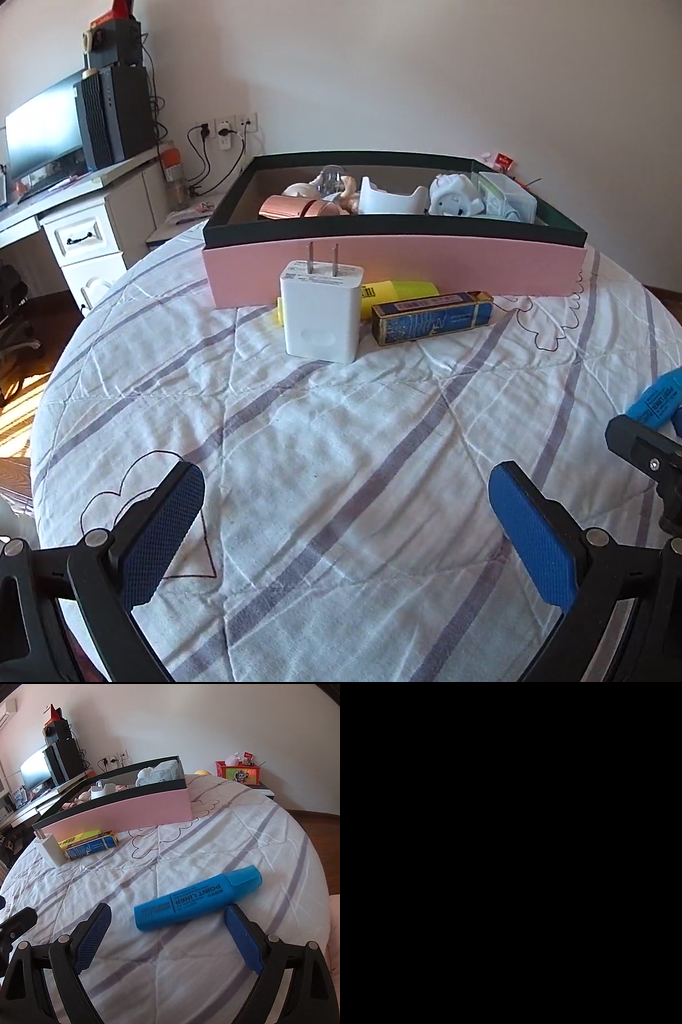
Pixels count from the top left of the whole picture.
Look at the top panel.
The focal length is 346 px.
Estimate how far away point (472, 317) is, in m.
0.205
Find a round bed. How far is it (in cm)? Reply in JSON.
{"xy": [351, 444], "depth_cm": 14.8}
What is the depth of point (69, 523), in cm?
10.9
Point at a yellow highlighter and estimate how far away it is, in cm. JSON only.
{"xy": [402, 288], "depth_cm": 21.4}
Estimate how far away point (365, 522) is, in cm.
12.2
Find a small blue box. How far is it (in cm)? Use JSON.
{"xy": [432, 318], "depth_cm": 19.7}
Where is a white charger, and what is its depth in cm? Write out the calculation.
Location: (320, 313)
Edge pixels: (315, 360), (322, 262)
Span in the image = √((322 − 315)² + (360 − 262)²) = 98 px
True span ≈ 5.2 cm
Depth = focal length × true span / span in the image = 346 × 5.2 / 98 = 18.4 cm
